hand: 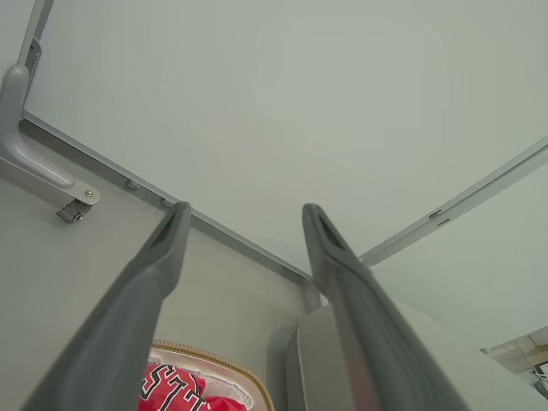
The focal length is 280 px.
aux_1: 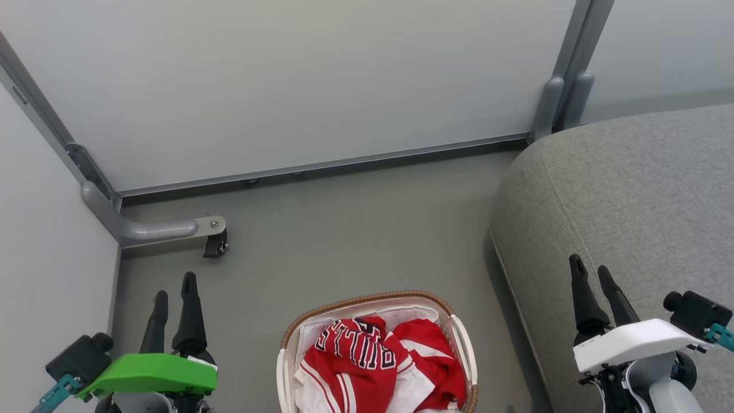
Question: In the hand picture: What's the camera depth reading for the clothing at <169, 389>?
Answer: 13.4 inches.

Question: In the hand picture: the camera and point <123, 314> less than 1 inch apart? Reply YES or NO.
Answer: NO.

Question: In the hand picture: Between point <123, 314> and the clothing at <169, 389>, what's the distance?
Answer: 14.3 inches.

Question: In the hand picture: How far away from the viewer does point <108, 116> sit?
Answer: 21.1 inches.

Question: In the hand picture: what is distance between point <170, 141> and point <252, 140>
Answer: 7.1 inches.

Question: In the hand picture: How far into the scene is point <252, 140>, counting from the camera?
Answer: 24.0 inches.

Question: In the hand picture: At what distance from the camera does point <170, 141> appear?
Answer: 23.2 inches.

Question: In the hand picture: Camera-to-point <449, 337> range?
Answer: 25.6 inches.

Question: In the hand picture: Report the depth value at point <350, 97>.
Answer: 22.3 inches.

